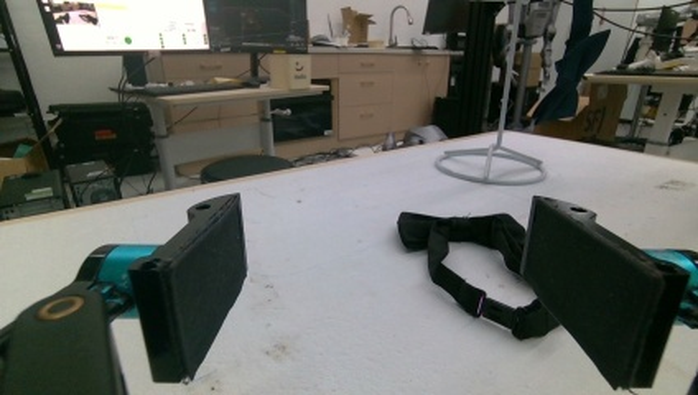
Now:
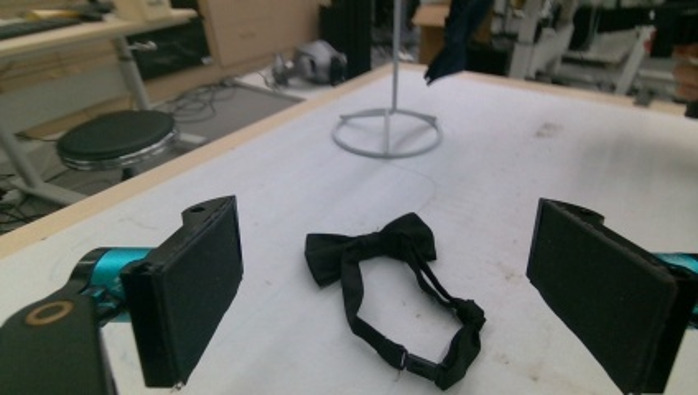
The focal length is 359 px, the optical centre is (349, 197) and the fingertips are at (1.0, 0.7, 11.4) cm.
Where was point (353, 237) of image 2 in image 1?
[444, 218]
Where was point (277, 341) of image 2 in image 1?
[361, 276]
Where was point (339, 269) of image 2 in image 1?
[427, 237]
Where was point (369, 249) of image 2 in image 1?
[459, 231]
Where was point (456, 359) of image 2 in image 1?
[537, 307]
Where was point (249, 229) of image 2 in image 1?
[350, 209]
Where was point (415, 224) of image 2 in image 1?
[509, 222]
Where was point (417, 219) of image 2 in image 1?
[510, 219]
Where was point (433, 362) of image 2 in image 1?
[513, 307]
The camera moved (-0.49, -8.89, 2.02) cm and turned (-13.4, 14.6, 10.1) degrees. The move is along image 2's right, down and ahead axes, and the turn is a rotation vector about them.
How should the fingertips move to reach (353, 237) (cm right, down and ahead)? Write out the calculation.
In image 1: (444, 218)
Lens distortion: small
With the camera's turn undone = (444, 218) rotated by (13.4, -14.6, -10.1) degrees = (346, 125)
Disparity in y = 125 - 237 = -112 px
Pixels from centre = 125 - 197 = -72 px
Depth = (focal length * move down - pixels from centre * move ahead) / disparity = (359 * (-8.89) - (-72) * 2.02) / (-112) = (-3191.51 - (-145.44)) / (-112) = -3046.07 / (-112) = 27.2 cm
Right of the camera = (x - centre x) * depth / focal length = (353 - 349) * 27.2 / 359 = 0.3 cm
Down from the camera = (y - centre y) * depth / focal length = (237 - 197) * 27.2 / 359 = 3.0 cm
Offset = (right, down, depth) - fingertips = (0.3, 3.0, 27.2) - (1.0, 0.7, 11.4) = (-0.7, 2.3, 15.8) cm
Between the fingers? no
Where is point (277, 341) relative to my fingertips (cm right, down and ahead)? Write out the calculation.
In image 1: (361, 276)
Lens distortion: small
With the camera's turn undone = (361, 276) rotated by (13.4, -14.6, -10.1) degrees = (275, 196)
Disparity in y = 196 - 341 = -145 px
Pixels from centre = 196 - 197 = -1 px
Depth = (focal length * move down - pixels from centre * move ahead) / disparity = (359 * (-8.89) - (-1) * 2.02) / (-145) = (-3191.51 - (-2.02)) / (-145) = -3189.49 / (-145) = 22.0 cm
Right of the camera = (x - centre x) * depth / focal length = (277 - 349) * 22.0 / 359 = -4.4 cm
Down from the camera = (y - centre y) * depth / focal length = (341 - 197) * 22.0 / 359 = 8.8 cm
Offset = (right, down, depth) - fingertips = (-4.4, 8.8, 22.0) - (1.0, 0.7, 11.4) = (-5.4, 8.1, 10.6) cm
Between the fingers? no
